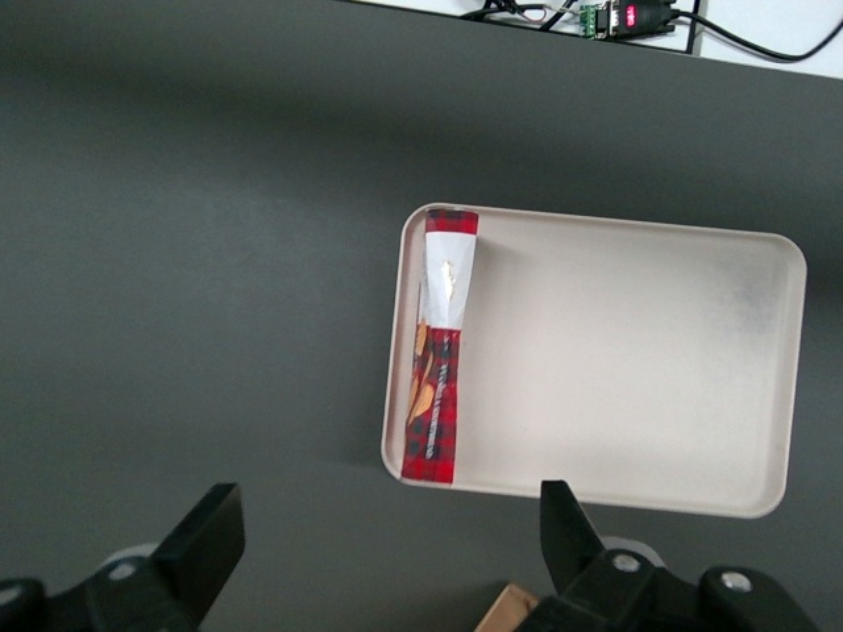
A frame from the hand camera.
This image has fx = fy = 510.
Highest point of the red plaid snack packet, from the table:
0.106 m
